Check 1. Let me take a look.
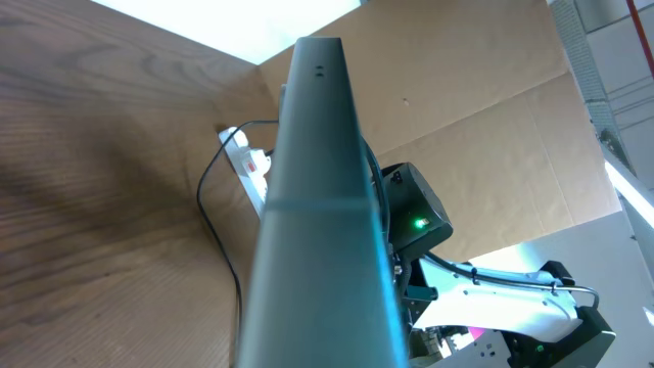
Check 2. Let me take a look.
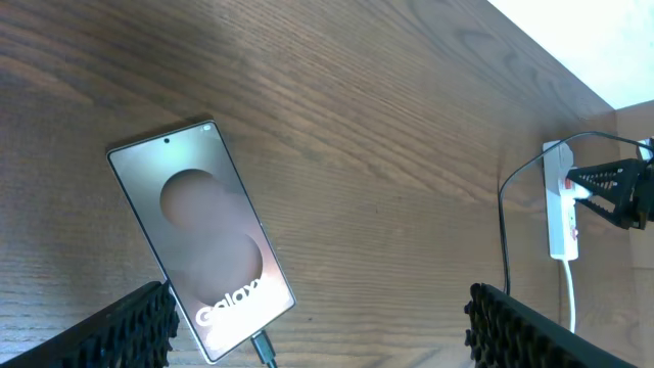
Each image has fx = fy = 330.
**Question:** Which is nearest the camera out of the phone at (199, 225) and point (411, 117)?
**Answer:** the phone at (199, 225)

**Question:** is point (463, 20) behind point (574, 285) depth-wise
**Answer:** no

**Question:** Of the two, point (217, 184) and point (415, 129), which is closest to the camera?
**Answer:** point (217, 184)

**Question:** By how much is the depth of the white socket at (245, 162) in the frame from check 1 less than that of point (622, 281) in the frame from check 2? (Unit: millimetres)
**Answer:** 132mm

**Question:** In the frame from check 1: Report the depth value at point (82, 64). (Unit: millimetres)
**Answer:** 400mm

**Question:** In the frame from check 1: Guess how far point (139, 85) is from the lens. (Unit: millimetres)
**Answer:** 485mm

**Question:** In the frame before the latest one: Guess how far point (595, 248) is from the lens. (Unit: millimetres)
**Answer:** 2706mm

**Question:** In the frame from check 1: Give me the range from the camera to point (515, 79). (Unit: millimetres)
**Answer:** 873mm

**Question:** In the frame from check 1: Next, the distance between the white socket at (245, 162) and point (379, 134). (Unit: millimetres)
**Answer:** 478mm

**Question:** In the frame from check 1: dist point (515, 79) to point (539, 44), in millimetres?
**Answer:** 97mm

